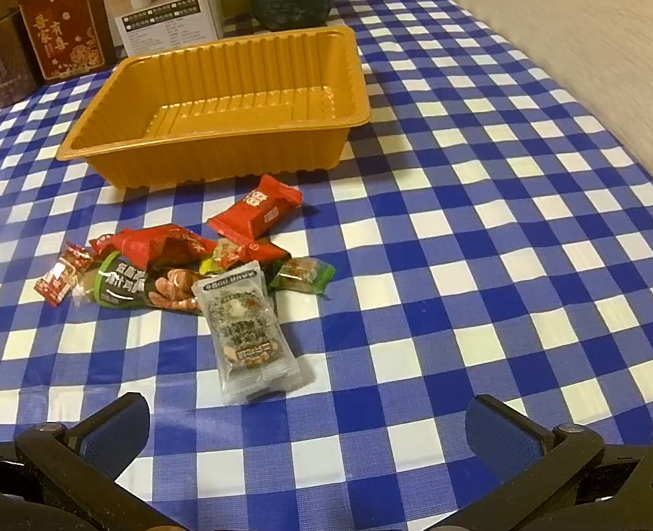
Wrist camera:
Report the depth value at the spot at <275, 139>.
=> It's 38.6 cm away.
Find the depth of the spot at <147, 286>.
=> Roughly 32.6 cm.
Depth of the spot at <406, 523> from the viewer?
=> About 22.5 cm from the camera.
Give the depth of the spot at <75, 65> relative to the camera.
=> I'd say 63.2 cm.
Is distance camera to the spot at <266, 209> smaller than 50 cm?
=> Yes.
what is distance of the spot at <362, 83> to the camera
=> 40.3 cm or so.
